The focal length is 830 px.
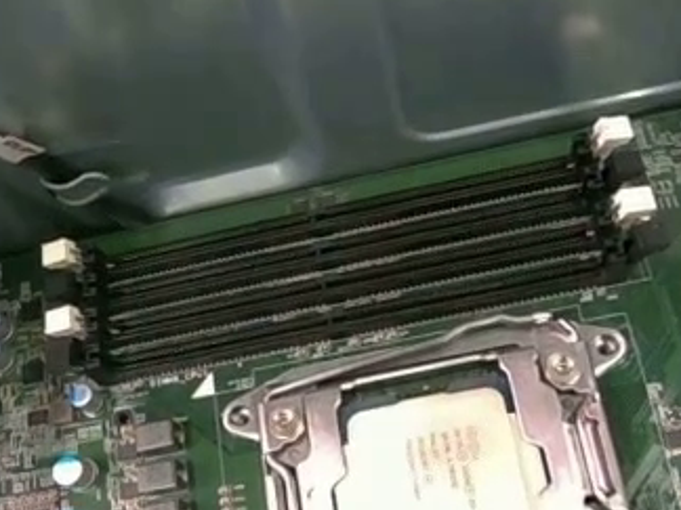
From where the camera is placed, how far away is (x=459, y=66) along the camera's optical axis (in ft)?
0.68

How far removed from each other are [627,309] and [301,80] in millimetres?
98

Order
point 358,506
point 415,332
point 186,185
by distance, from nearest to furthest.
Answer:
point 358,506 < point 415,332 < point 186,185

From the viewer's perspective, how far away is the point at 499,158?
0.760ft

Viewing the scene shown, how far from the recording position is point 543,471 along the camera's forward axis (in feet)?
0.62

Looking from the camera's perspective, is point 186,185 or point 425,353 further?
point 186,185

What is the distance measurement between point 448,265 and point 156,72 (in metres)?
0.09

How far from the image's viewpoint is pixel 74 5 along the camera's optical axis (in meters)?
0.17

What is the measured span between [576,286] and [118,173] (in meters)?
0.12

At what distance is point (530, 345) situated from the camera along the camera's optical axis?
0.20 meters

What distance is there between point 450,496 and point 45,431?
11.0 cm

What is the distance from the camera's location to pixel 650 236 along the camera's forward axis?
196mm

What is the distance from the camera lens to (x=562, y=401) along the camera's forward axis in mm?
196

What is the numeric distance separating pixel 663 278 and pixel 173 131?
0.423ft

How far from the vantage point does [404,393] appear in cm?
20.3

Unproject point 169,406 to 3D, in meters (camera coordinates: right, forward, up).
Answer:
(-0.045, 0.217, -0.040)

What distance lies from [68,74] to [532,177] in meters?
0.12

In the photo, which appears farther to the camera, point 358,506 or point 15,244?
point 15,244

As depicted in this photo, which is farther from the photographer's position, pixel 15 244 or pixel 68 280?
pixel 15 244

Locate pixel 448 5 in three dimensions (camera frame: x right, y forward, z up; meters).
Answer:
(0.023, 0.187, 0.054)

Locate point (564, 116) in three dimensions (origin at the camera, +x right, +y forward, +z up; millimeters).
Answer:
(60, 228, 37)

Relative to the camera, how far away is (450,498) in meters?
0.19

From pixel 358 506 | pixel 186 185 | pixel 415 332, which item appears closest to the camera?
pixel 358 506
